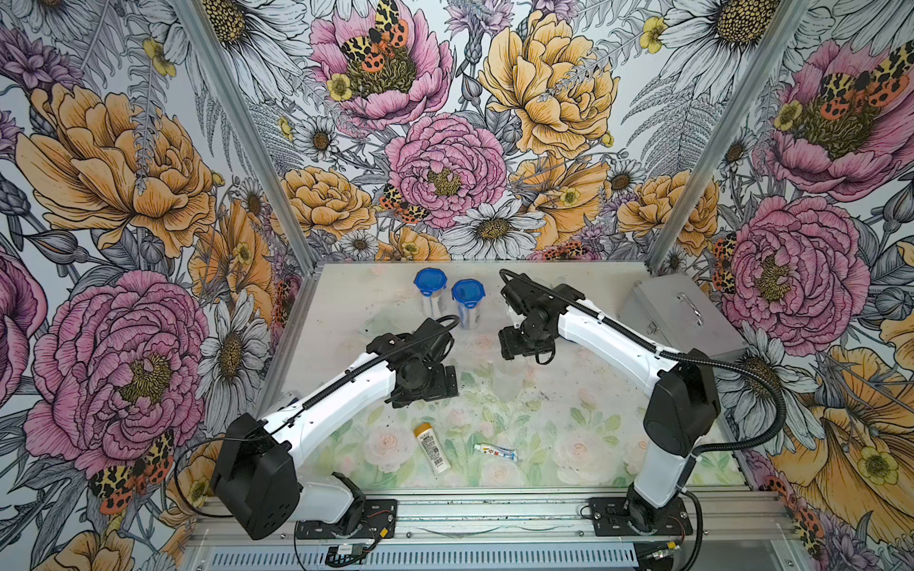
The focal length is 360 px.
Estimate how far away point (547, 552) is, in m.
0.720
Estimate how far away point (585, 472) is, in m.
0.824
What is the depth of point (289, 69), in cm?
82.2
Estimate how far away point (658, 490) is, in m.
0.614
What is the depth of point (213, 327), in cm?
80.6
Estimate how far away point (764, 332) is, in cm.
81.8
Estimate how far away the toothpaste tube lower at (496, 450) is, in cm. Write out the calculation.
Edge pixels: (474, 445), (518, 456)
Real size ≈ 10.4 cm
Size in the image = √((518 − 474)² + (456 − 445)²) = 45 px
Distance = focal length × real size ÷ size in the image = 360 × 10.4 ÷ 45 = 83.2 cm
